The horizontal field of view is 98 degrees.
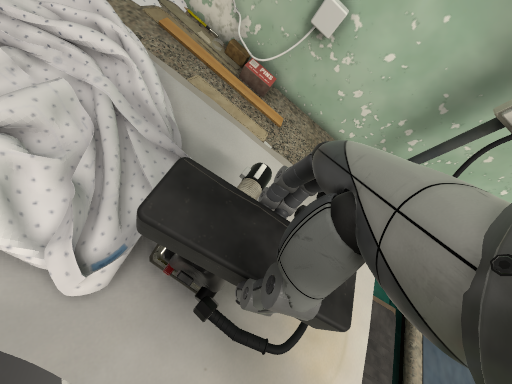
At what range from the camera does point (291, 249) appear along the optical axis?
0.303ft

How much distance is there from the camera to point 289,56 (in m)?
0.590

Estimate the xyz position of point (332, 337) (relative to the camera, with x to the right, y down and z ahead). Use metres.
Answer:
(0.147, 0.279, 0.431)

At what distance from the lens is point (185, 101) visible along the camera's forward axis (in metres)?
0.472

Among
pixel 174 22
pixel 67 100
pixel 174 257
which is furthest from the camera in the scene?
pixel 174 22

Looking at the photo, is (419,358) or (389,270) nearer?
(389,270)

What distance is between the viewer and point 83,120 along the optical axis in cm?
35.8

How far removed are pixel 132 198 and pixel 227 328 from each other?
23.8cm

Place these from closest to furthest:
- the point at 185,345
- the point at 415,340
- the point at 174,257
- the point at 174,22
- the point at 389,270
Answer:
the point at 389,270
the point at 174,257
the point at 185,345
the point at 415,340
the point at 174,22

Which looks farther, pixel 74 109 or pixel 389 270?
pixel 74 109

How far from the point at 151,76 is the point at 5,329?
1.342 feet

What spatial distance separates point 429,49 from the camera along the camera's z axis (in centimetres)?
46.6

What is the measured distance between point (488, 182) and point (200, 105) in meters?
0.785

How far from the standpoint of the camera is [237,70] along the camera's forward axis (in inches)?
24.28

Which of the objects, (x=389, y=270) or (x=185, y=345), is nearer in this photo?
(x=389, y=270)

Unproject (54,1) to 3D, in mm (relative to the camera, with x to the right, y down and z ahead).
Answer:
(-370, -350, 412)

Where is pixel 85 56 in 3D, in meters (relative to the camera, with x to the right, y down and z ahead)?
(-0.286, -0.227, 0.376)

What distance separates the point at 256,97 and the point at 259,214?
497 mm

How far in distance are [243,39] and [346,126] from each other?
37.8 cm

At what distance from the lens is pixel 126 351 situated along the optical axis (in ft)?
0.944

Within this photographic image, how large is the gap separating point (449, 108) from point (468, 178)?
0.236 meters

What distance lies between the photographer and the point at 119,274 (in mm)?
313

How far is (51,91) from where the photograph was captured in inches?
12.56
